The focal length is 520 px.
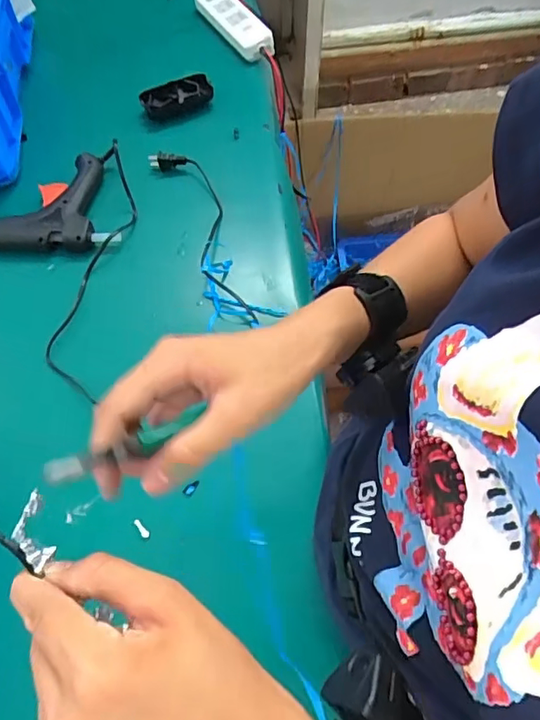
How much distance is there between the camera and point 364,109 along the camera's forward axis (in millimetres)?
1269

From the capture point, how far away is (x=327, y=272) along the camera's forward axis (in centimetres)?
109.7

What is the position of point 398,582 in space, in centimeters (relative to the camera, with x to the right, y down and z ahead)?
(7.2, 12.4, 30.0)

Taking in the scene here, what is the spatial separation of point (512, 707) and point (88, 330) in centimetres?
52.1

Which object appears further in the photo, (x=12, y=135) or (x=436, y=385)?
(x=12, y=135)

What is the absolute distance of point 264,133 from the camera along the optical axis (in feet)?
2.312

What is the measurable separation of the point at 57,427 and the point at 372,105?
111.5cm

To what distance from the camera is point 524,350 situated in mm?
221

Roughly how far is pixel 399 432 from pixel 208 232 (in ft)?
1.328

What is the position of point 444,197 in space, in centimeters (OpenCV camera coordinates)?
(39.6, -37.0, 117.6)

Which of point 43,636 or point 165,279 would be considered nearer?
point 43,636

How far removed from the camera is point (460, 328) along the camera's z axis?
0.252 meters

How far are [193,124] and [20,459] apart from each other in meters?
0.479

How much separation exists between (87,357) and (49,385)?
1.97 inches

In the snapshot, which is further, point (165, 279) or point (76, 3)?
point (76, 3)

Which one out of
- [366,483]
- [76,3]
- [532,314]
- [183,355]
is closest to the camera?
[532,314]

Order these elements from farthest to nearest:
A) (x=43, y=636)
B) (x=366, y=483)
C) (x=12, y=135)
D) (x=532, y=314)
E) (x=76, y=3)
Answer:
(x=76, y=3) → (x=12, y=135) → (x=366, y=483) → (x=532, y=314) → (x=43, y=636)

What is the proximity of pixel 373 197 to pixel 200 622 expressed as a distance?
3.452ft

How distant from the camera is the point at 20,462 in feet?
1.846

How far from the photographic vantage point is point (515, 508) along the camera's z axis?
21.7 cm

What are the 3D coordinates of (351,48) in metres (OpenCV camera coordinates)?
(0.178, -0.681, 1.112)

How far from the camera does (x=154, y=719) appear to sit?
179 millimetres

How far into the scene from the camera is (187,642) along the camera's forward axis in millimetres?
200
